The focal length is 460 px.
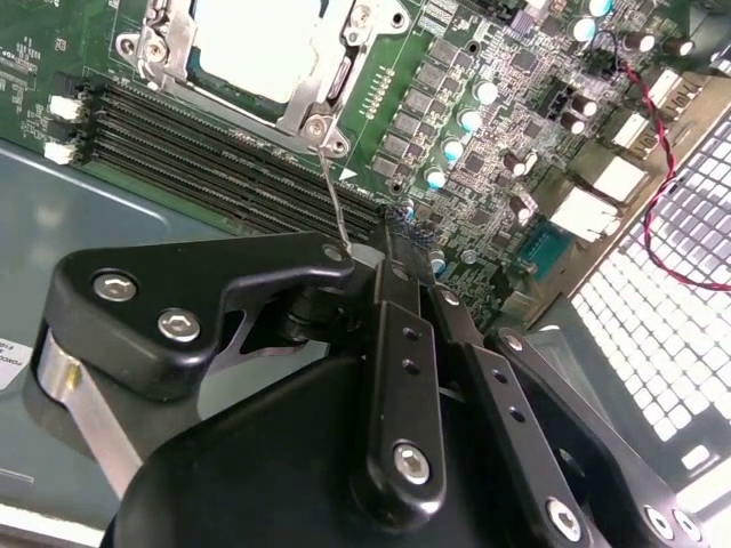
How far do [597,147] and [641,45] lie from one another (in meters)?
0.039

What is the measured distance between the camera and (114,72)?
187mm

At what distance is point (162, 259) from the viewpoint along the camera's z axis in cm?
8.3

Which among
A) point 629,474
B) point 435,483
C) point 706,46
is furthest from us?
point 706,46

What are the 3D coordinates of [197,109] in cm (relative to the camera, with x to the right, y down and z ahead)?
(-7.1, -7.0, 19.3)

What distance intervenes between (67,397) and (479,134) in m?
0.178

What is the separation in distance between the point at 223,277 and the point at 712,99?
7.27 inches

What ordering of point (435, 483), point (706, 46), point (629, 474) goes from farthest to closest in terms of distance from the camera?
point (706, 46)
point (629, 474)
point (435, 483)

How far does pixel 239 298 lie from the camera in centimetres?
8.9

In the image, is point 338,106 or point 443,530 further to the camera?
point 338,106

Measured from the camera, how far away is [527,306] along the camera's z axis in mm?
213

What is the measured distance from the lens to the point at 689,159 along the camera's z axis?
0.543 feet

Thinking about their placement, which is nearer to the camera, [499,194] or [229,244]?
[229,244]

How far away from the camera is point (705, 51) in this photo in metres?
0.175

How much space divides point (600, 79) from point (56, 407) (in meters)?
0.210

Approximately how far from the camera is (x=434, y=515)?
0.064m

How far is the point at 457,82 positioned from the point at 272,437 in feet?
0.547

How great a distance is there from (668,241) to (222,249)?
0.153 meters

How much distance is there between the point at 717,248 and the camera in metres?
0.141

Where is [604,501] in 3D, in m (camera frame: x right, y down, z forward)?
(0.045, 0.043, 0.083)

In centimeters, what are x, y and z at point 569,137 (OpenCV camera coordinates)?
(9.0, -5.9, 19.7)

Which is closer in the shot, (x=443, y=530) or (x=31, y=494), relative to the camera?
(x=443, y=530)

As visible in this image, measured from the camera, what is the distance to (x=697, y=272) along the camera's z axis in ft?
0.473
